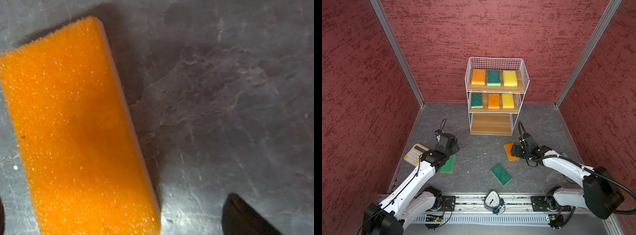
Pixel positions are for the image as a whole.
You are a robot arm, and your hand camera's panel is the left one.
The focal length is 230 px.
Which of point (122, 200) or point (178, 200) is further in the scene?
point (178, 200)

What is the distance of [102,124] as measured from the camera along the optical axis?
0.404ft

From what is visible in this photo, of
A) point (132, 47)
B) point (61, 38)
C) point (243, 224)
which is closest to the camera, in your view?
point (243, 224)

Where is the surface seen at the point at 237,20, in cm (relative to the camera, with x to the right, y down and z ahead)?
(4.3, -5.1, 13.4)

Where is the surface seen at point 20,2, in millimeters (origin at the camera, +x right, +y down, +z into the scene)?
(-93, -74, 136)

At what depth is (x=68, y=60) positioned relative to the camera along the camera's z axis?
0.390 feet

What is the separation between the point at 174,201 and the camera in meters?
0.150

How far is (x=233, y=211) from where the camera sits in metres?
0.102

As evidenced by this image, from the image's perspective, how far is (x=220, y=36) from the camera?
0.136m

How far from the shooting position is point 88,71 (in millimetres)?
119

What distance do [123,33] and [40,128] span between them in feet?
0.238

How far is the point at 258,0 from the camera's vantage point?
5.20 inches

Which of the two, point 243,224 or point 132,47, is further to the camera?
point 132,47

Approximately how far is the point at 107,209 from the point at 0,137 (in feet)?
0.298

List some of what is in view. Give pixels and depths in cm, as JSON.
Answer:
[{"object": "table", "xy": [285, 20], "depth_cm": 13.3}, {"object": "orange sponge", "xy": [76, 135], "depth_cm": 12.4}]

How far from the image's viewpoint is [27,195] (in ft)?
0.506

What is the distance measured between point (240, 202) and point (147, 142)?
6.1 centimetres

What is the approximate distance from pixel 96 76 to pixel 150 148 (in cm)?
5.4
